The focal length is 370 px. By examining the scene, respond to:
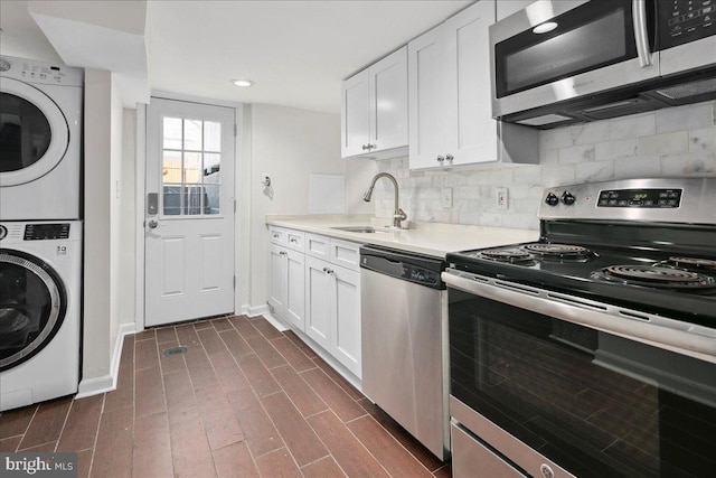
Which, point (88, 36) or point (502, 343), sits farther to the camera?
point (88, 36)

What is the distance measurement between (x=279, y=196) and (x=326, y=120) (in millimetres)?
994

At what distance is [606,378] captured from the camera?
914 mm

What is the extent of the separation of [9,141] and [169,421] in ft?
5.77

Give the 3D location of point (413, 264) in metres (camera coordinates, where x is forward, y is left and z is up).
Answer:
(1.61, -0.24, -0.11)

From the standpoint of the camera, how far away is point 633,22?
1.14 meters

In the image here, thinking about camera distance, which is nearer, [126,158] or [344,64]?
[344,64]

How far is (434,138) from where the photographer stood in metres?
2.08

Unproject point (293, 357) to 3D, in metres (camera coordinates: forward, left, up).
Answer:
(2.65, 0.47, -0.86)

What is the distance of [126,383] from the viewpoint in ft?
7.47

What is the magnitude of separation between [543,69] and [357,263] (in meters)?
1.26

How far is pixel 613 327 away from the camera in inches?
34.4

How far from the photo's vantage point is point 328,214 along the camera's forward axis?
393cm

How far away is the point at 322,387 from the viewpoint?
2209mm

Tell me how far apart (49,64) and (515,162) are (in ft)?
8.50

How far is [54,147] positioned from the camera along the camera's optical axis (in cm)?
206

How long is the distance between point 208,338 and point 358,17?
2.60 metres

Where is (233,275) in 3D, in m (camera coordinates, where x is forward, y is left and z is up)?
(3.64, 1.24, -0.37)

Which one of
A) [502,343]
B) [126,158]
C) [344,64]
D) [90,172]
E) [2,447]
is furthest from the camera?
[126,158]

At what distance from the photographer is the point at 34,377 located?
6.57ft

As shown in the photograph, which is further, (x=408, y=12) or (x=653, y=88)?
(x=408, y=12)

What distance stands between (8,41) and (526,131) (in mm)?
2951

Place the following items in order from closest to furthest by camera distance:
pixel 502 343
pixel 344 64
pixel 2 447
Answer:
pixel 502 343 < pixel 2 447 < pixel 344 64
